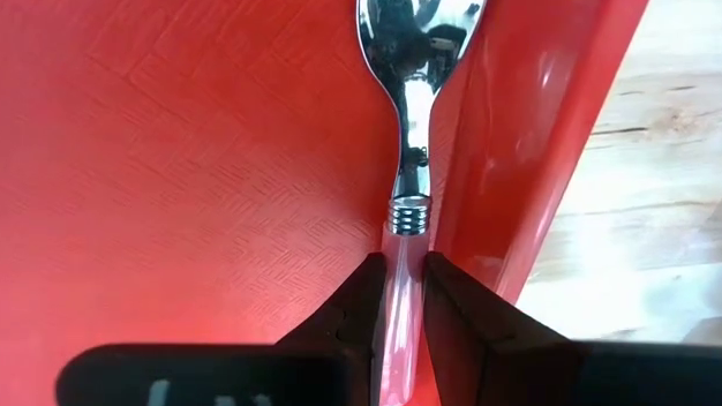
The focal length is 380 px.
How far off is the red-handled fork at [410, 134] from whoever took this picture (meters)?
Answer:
0.092 m
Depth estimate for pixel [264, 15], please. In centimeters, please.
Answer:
7.4 cm
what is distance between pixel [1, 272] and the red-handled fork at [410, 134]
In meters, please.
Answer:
0.112 m
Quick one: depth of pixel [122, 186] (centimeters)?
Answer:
8.9 cm
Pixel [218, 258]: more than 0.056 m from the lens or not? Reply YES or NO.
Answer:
YES
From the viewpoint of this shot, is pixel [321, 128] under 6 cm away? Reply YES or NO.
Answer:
NO
